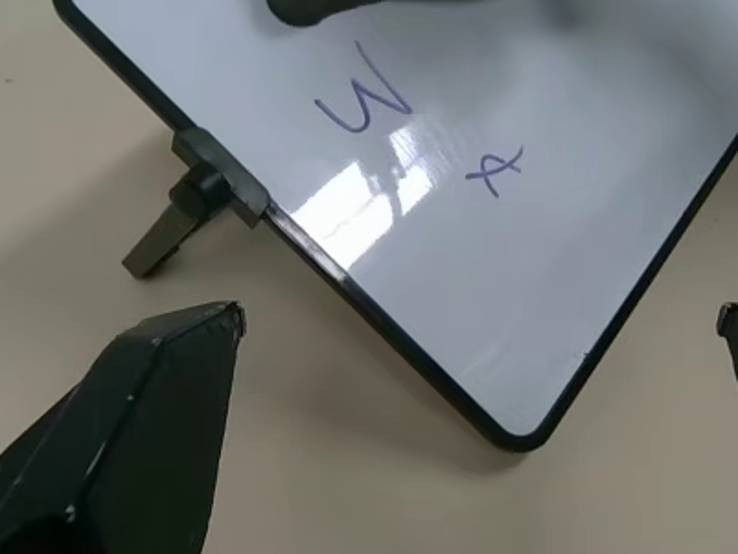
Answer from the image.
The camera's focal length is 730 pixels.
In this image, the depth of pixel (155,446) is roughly 73 millimeters.
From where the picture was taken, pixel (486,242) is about 232 millimeters away.
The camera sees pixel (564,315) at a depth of 234 millimeters.
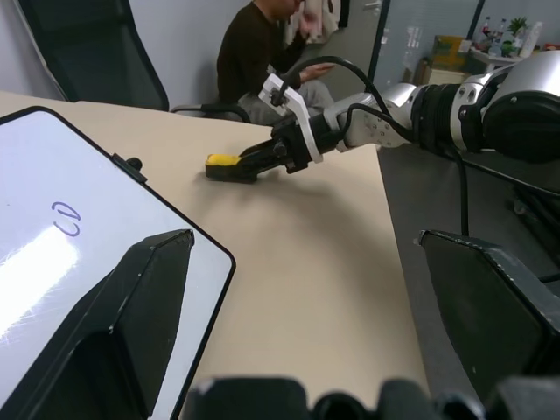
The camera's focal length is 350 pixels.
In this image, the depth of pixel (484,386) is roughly 73 millimeters.
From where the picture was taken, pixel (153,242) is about 81 millimeters away.
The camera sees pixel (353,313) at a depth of 291 millimeters.
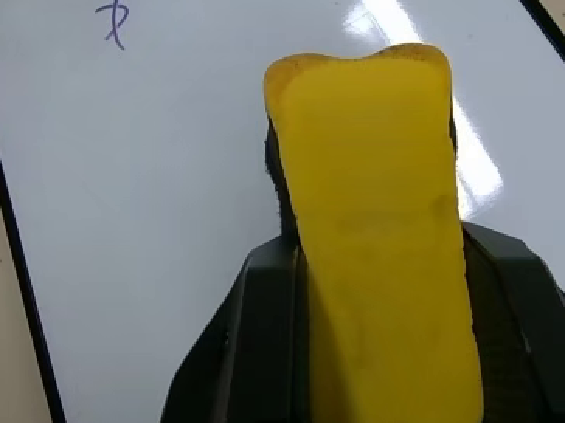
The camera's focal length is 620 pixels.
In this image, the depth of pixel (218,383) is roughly 67 millimeters.
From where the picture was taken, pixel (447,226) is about 83 millimeters away.
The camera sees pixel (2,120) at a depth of 245 millimeters.
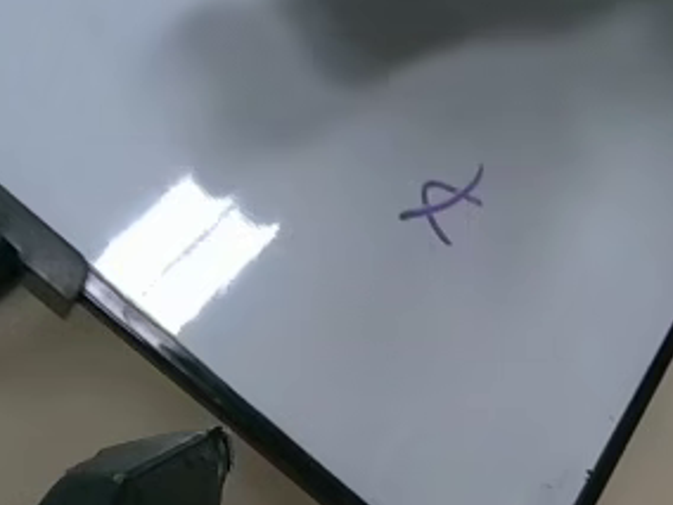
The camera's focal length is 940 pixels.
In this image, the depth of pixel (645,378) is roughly 215 millimeters.
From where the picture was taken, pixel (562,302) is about 214 millimeters away.
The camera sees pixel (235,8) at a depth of 210 millimeters.
